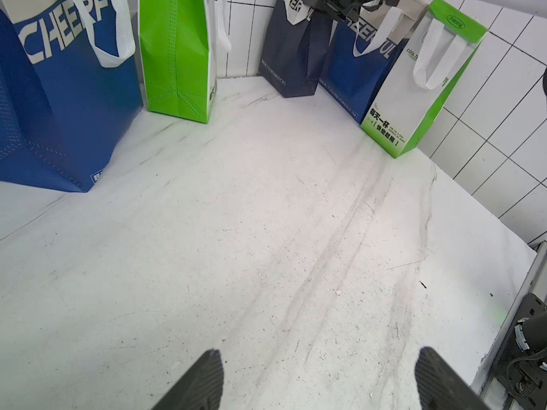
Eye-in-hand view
For point (435, 23) versus point (291, 405), the deeper object is point (435, 23).
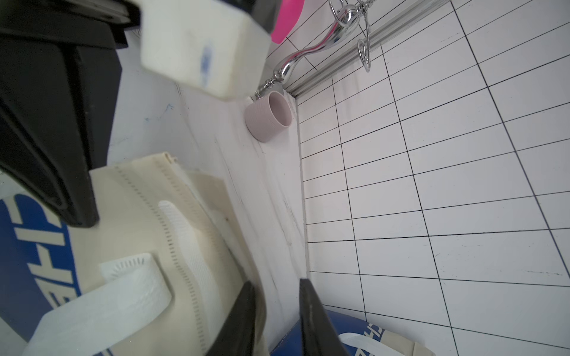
For point (224, 304) versus point (314, 235), the deeper object is point (314, 235).
